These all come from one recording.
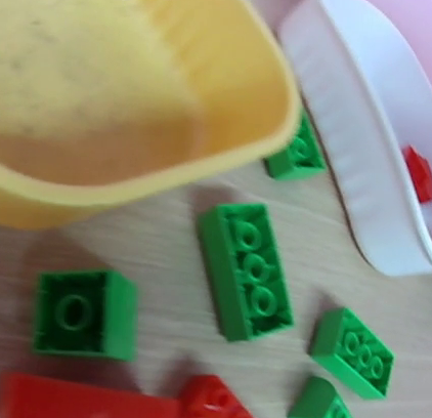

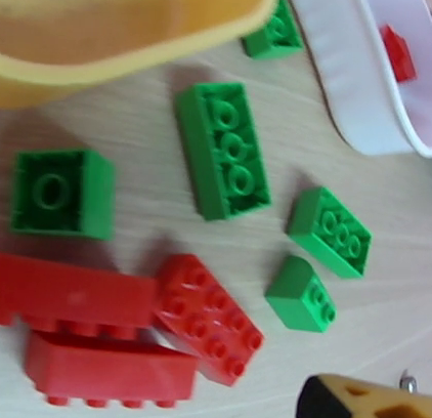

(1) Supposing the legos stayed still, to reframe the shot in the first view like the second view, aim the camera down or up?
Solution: down
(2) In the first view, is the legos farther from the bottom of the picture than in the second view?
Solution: no
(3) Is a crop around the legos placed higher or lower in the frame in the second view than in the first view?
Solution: higher
